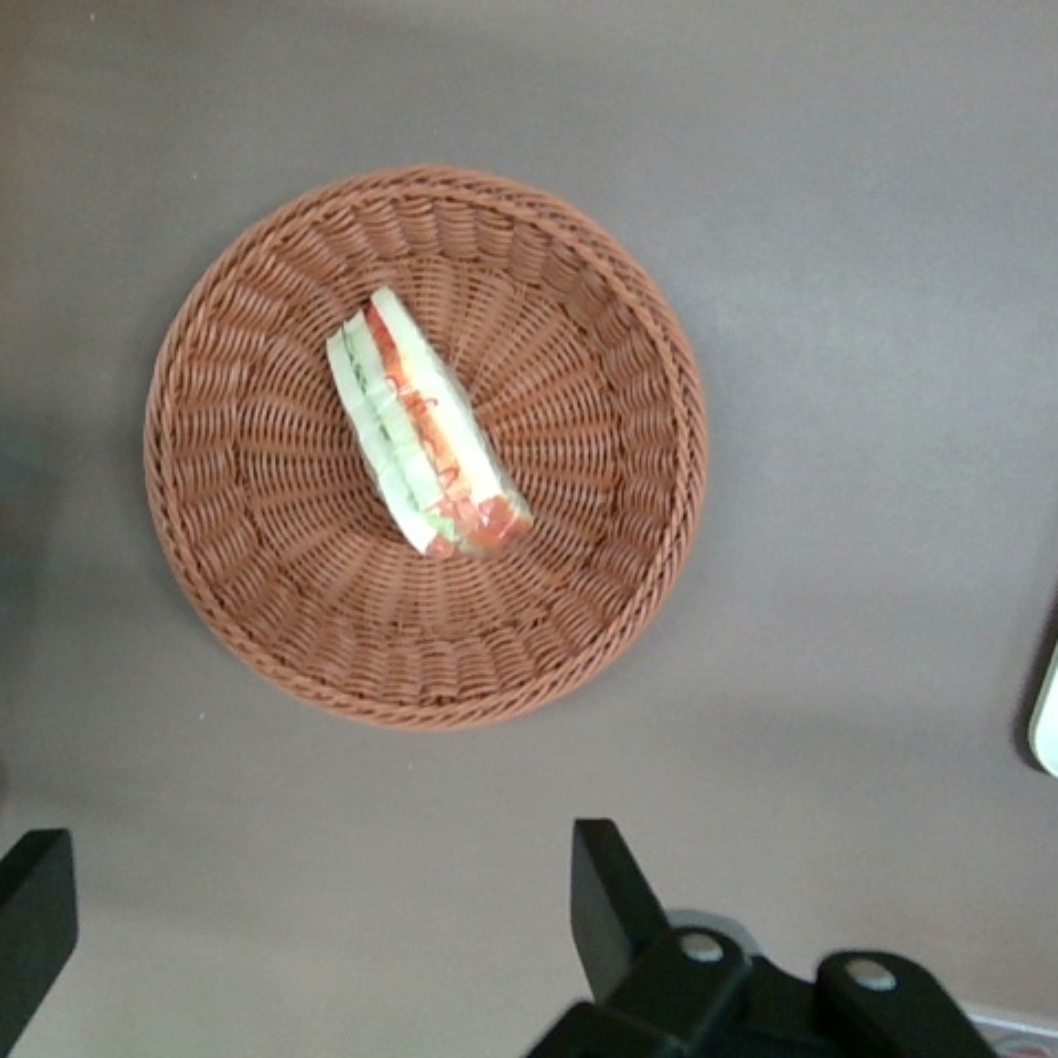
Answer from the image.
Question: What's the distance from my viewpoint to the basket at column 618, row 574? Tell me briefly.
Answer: 47.6 cm or so.

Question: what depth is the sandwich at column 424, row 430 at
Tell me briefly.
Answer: 39.3 cm.

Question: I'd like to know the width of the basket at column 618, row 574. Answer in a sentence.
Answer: It's about 29.2 cm across.

